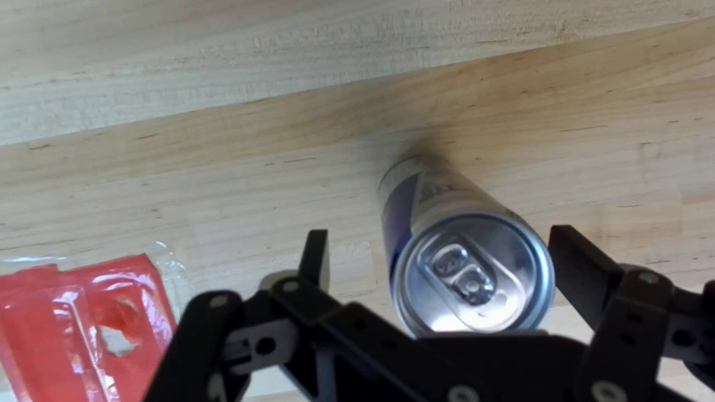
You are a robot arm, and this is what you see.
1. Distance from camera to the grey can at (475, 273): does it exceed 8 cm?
yes
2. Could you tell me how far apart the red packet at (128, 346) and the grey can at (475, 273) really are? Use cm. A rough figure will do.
25 cm
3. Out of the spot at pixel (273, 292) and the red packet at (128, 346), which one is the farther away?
the red packet at (128, 346)
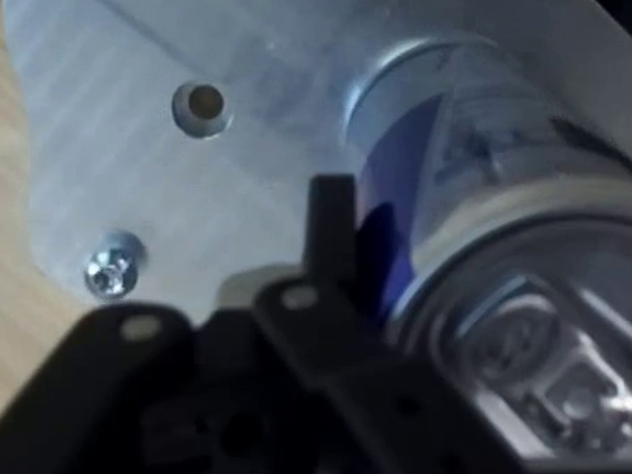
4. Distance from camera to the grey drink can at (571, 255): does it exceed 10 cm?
yes
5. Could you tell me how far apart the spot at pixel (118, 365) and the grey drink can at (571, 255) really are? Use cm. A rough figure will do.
6 cm
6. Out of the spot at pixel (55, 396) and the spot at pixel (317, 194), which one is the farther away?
the spot at pixel (317, 194)
